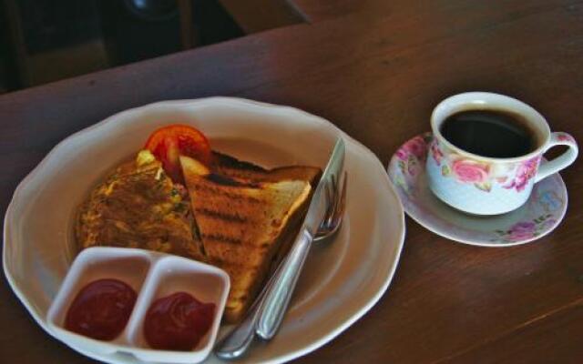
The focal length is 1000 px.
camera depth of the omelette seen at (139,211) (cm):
73.6
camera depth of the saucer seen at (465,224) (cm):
74.4
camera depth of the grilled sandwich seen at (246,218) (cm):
75.5
